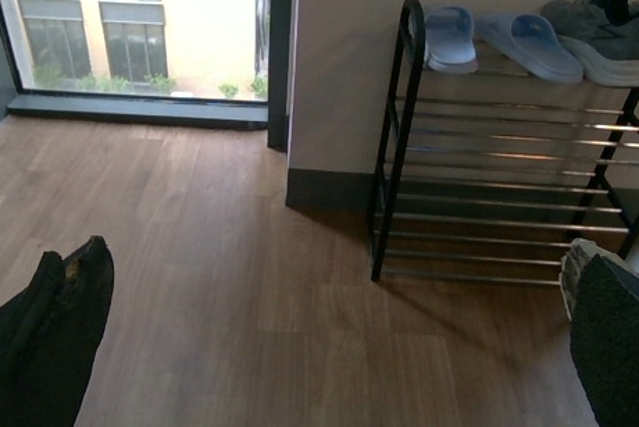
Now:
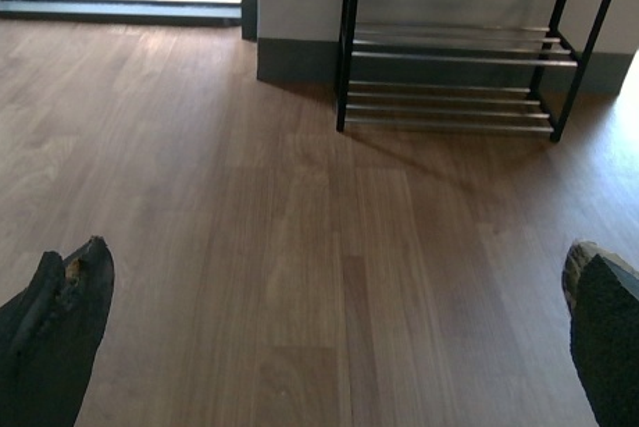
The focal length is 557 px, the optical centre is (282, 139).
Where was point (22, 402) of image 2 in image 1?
on the gripper
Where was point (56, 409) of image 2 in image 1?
on the gripper
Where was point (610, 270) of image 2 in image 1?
on the gripper
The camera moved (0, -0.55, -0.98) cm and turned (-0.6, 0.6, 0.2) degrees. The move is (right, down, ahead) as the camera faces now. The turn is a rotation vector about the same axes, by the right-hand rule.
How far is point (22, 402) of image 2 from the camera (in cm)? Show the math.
Same point in image 1: it moves with the camera, so can't triangulate
Depth by eye ≈ 7.1 cm
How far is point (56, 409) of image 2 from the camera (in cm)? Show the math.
Same point in image 1: it moves with the camera, so can't triangulate
Depth by eye ≈ 8.0 cm
